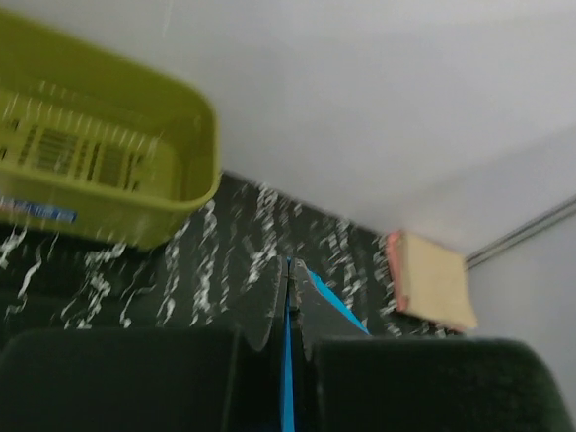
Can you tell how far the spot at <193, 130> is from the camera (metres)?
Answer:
0.705 metres
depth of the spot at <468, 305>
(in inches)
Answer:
39.0 inches
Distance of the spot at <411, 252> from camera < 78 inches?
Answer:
yes
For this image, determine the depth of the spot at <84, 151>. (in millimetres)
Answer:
659 millimetres
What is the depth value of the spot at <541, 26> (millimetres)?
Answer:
591 millimetres
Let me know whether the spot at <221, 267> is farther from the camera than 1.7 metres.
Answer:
no
